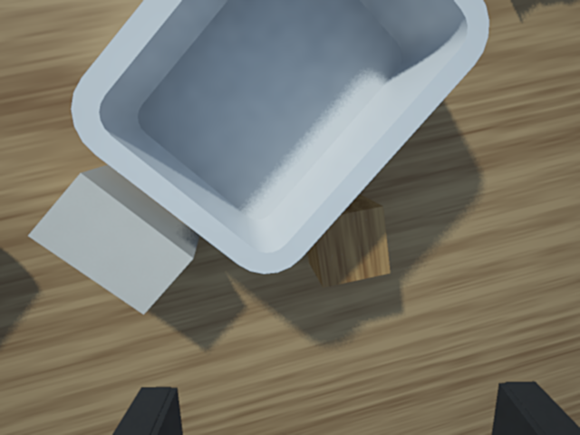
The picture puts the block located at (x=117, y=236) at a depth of 15.0 cm.
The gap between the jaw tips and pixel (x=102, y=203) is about 11.2 cm.
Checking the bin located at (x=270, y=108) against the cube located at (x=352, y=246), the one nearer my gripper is the cube.
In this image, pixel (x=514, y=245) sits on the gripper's right.
